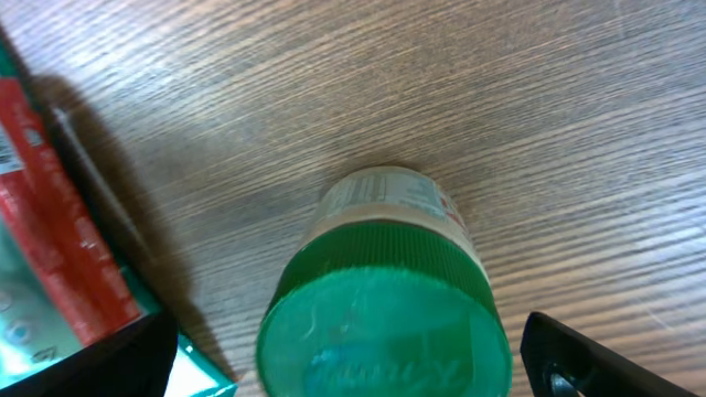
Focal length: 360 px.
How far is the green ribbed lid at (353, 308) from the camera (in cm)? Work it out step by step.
True span ≈ 5.3 cm
Opposite edges: (268, 308), (494, 308)
Span in the image = 494 − 268 = 226 px
Depth = focal length × true span ÷ span in the image = 360 × 5.3 ÷ 226 = 8.4 cm
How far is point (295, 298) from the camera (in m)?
0.083
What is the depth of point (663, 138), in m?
0.139
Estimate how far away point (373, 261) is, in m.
0.081
